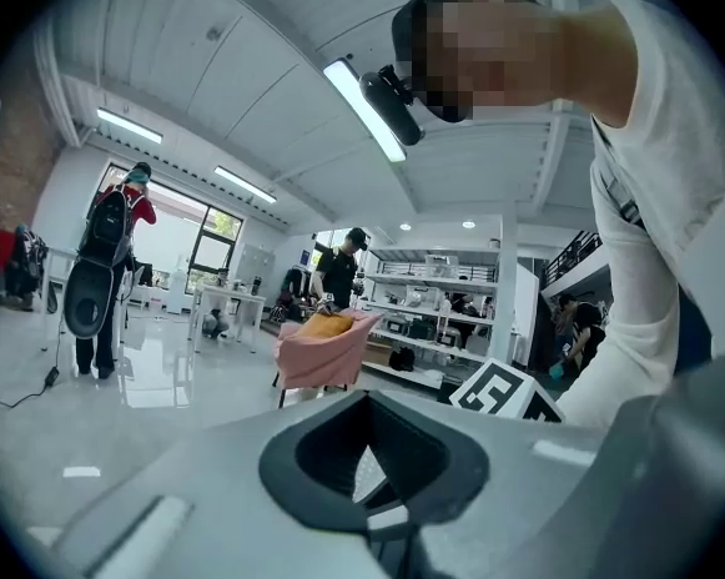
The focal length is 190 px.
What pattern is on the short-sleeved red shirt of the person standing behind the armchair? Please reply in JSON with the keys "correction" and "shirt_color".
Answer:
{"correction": "The shirt of the person standing behind the armchair is not red; it is dark and looks mostly plain.", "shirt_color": "black"}
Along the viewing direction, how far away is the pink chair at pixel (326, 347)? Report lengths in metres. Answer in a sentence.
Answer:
The pink chair at pixel (326, 347) lies at roughly 1.14 metres from the camera.
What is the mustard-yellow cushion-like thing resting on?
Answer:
The pink armchair
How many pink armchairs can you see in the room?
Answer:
One
